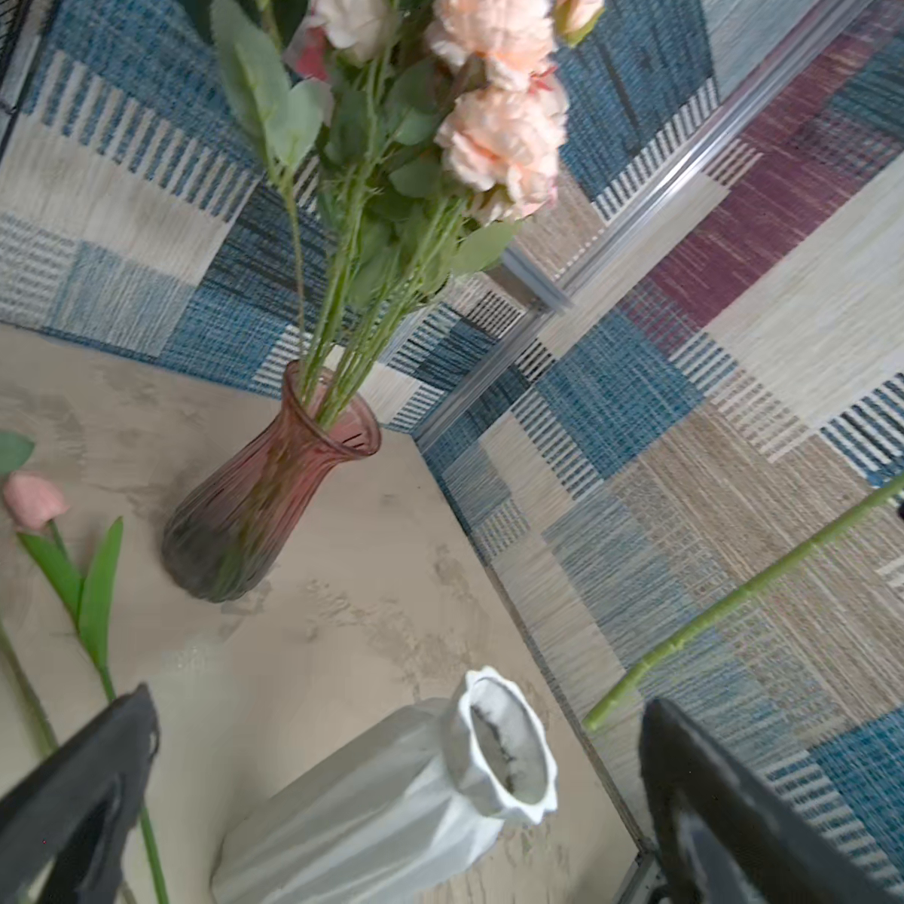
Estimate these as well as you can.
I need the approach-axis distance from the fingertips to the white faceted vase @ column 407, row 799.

87 mm

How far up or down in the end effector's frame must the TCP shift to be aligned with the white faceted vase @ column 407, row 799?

176 mm down

